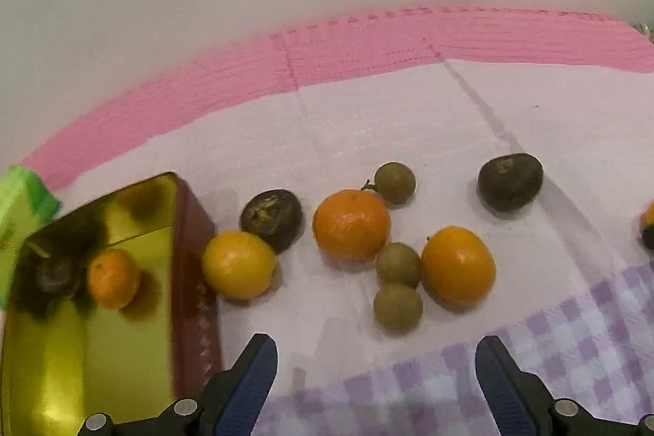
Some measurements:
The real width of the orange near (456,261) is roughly 3 centimetres.
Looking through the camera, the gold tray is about 15 centimetres away.
